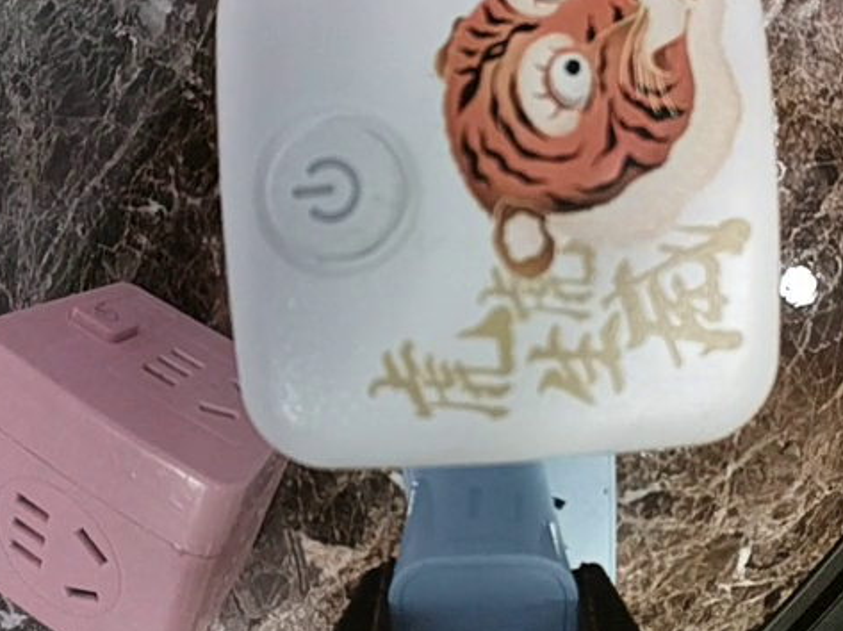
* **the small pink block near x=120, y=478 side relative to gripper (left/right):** Left.
